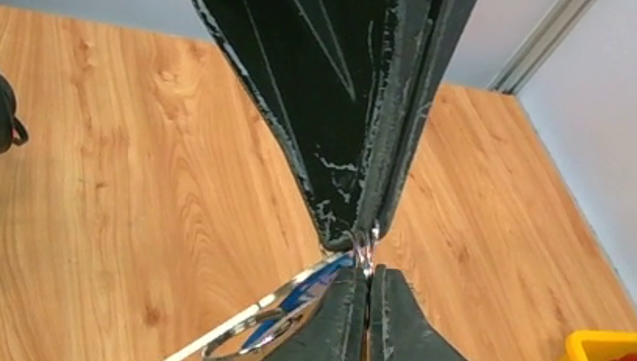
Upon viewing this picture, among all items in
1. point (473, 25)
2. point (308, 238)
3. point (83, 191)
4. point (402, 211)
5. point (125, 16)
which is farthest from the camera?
point (473, 25)

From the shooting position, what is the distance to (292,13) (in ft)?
0.525

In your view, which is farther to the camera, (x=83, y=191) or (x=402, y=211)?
(x=402, y=211)

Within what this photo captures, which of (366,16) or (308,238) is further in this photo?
(308,238)

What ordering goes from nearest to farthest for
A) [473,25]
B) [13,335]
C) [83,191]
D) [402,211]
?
[13,335]
[83,191]
[402,211]
[473,25]

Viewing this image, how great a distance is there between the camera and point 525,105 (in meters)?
1.015

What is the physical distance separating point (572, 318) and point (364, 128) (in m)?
0.670

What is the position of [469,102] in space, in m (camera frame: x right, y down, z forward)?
(0.215, -0.110, 0.942)

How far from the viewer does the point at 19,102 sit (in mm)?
611

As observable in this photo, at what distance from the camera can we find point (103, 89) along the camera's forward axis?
26.06 inches

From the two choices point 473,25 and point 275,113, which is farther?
point 473,25

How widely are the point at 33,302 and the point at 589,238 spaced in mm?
665

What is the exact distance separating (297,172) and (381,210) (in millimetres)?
23

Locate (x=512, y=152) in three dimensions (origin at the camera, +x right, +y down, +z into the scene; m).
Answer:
(0.268, -0.038, 0.907)

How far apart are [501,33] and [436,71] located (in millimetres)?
863

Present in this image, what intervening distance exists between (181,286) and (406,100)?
17.33 inches

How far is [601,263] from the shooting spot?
2.726 feet

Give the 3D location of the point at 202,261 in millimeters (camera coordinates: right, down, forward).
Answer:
(-99, 70, 582)

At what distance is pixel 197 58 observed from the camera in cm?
75.0

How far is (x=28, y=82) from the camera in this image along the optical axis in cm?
63.0

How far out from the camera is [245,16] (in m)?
0.167

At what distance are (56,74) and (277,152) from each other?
22.2 centimetres

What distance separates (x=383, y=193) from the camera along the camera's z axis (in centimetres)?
15.8
